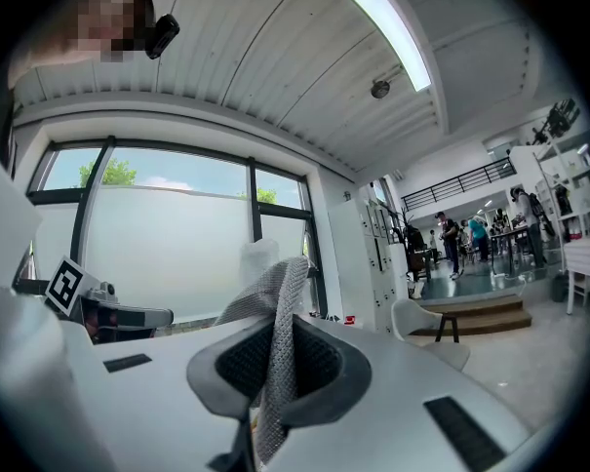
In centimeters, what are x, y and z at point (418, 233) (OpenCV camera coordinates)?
(240.6, -7.2, 243.4)

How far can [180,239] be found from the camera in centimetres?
110.2

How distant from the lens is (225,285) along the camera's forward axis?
127.3cm

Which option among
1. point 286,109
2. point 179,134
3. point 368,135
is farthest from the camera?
point 368,135

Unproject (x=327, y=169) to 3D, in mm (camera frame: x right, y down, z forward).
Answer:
(546, -1123, 2362)

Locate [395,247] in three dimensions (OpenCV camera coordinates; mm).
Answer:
(1565, 160, 2072)

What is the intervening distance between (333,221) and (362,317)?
3.947 feet

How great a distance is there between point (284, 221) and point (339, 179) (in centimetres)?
139.9

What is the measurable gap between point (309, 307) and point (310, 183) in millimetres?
1824

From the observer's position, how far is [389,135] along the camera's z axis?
74.48 inches

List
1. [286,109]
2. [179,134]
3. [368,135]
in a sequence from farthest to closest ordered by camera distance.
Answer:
[368,135] → [286,109] → [179,134]

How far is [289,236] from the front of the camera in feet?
6.39

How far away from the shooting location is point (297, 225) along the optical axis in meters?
2.08

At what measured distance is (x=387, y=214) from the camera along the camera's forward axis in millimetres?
2401

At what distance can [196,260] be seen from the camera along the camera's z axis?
1.15 metres

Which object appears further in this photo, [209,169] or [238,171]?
[238,171]

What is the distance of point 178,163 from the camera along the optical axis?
4.005ft

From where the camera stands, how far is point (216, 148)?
147.0cm

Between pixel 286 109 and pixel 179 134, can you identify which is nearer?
pixel 179 134

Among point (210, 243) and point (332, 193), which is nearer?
point (210, 243)

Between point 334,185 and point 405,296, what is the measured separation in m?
2.17

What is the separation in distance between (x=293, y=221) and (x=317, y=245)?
0.48 meters

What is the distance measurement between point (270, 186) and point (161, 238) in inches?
56.41
